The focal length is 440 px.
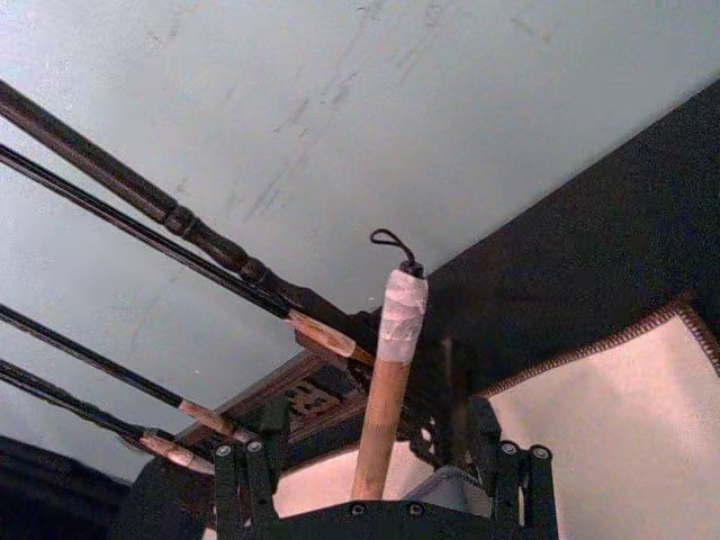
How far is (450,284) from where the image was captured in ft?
1.225

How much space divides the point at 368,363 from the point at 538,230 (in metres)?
0.174

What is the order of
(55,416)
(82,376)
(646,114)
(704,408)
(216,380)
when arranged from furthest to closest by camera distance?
(55,416)
(82,376)
(216,380)
(646,114)
(704,408)

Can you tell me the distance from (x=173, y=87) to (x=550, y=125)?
10.76 inches

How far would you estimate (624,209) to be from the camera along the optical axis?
0.877 ft

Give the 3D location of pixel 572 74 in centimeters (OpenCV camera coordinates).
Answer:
(13.8, -12.6, 28.4)

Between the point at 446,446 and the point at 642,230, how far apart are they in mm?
165

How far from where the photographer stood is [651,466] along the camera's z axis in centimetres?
18.2

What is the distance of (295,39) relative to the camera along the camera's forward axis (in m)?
0.292

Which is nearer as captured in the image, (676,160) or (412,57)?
(676,160)

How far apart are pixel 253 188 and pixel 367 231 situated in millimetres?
105

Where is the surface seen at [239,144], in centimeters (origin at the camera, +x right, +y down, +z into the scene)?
(-9.4, -10.0, 35.2)

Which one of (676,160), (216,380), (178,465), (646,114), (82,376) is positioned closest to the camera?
(676,160)

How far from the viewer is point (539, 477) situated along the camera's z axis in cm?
12.6

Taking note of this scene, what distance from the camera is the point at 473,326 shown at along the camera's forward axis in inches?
12.60

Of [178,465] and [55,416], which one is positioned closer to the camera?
[178,465]

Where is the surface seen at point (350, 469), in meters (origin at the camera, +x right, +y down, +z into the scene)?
(-0.005, 0.151, 0.335)

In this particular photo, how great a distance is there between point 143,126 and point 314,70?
15.1 centimetres

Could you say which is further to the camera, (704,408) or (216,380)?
(216,380)

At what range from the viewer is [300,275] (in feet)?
1.454

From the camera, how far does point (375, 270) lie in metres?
0.424

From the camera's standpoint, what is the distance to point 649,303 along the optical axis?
225 mm

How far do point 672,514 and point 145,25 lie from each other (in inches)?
15.43
